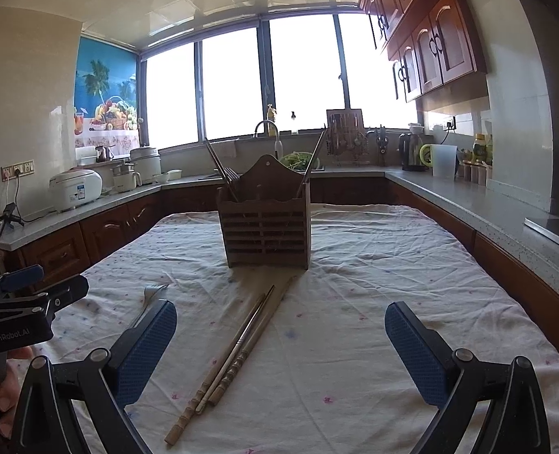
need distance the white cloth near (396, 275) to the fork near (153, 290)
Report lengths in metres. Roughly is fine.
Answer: Straight line: 0.37 metres.
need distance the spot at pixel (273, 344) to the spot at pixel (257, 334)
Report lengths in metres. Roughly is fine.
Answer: Straight line: 0.02 metres.
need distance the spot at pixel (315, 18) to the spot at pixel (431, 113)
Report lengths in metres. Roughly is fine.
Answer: Straight line: 1.32 metres.
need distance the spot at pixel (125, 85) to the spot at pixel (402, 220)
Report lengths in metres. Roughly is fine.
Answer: Straight line: 2.60 metres.
